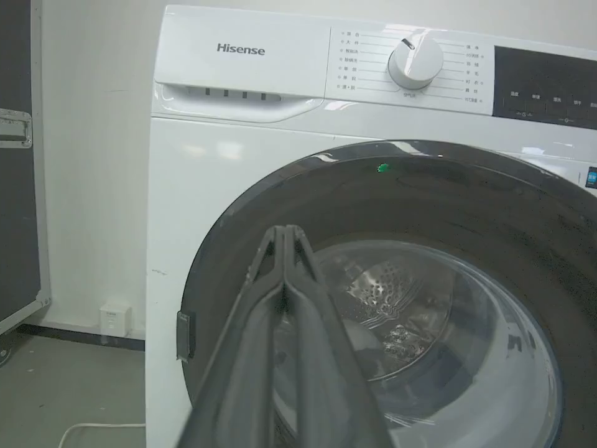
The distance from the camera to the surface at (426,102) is 342mm.
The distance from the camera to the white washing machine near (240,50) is 326mm.
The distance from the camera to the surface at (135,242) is 956mm.
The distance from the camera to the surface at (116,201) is 928mm.
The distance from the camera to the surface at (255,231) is 334mm.
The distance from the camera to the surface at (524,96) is 344mm.
